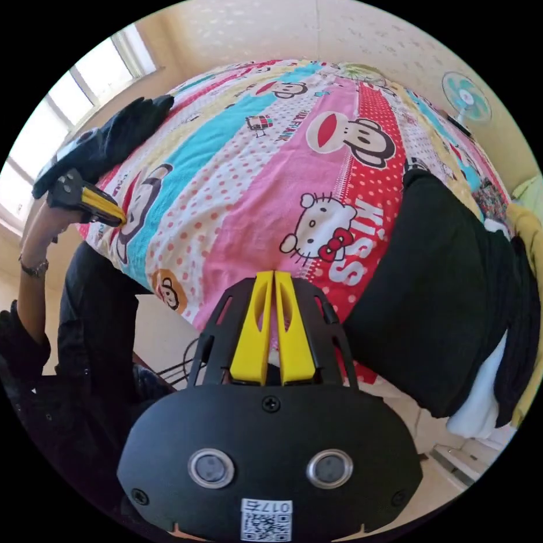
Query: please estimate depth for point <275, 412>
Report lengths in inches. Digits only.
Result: 1.6
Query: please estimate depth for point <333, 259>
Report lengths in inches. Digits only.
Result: 6.2
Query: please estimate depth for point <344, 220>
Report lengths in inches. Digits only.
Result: 6.6
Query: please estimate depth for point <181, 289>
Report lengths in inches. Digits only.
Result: 6.9
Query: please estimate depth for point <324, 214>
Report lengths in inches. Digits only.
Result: 6.7
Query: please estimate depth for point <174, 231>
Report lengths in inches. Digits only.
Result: 7.4
